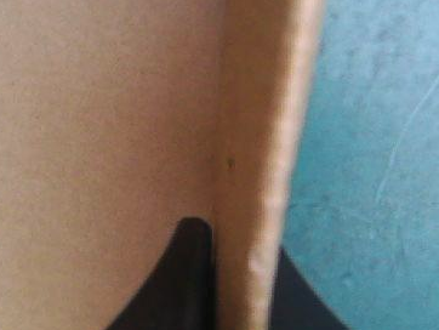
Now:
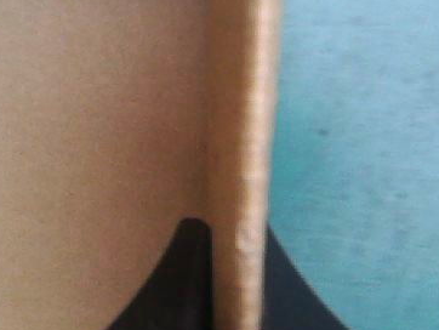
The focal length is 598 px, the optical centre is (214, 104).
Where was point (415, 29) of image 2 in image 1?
out of view
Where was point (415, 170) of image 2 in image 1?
out of view
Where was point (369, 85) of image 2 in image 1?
out of view
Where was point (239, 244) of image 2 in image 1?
on the gripper
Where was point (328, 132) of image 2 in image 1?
out of view
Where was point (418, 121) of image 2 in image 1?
out of view
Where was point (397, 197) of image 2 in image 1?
out of view
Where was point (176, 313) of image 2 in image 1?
on the gripper
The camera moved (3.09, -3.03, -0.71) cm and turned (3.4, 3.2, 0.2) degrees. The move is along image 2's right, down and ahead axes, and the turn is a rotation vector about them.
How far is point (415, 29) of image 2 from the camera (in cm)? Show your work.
Same point in image 1: out of view, so can't triangulate
Estimated depth ≈ 17.1 cm
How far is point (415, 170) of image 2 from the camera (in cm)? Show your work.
Same point in image 1: out of view, so can't triangulate
Estimated depth ≈ 17.7 cm
